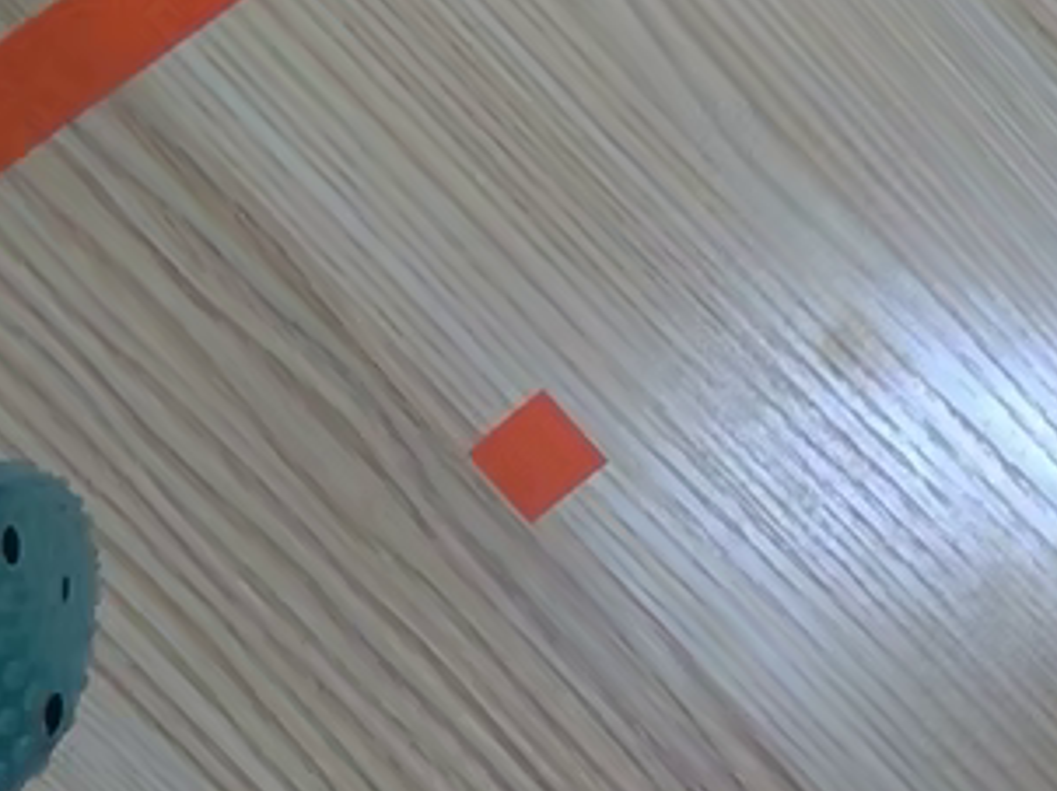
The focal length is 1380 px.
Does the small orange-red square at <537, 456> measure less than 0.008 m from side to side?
no
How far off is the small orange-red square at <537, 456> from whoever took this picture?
approximately 270 mm
